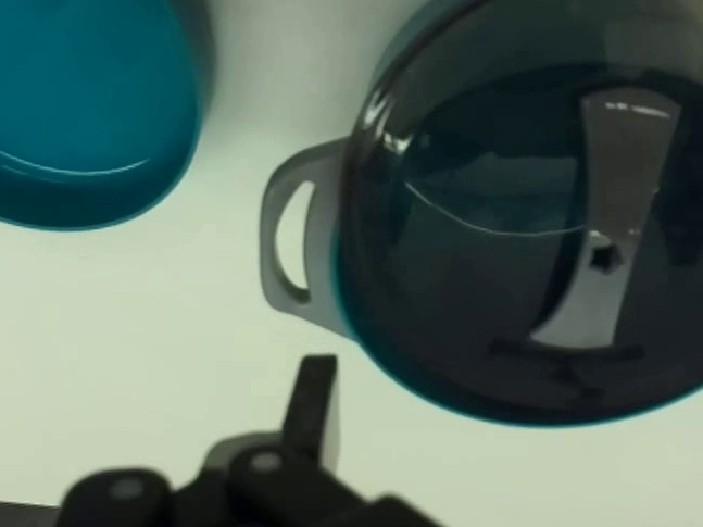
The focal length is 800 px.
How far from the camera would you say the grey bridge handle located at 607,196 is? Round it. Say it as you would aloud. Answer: Seven inches
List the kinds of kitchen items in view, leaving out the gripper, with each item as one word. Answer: pot, lid, bowl
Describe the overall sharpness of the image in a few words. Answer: slightly soft and blurry
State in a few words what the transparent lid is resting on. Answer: a blue pot
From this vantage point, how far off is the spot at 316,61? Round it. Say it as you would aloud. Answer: Ten inches
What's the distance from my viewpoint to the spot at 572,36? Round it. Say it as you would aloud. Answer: Six inches
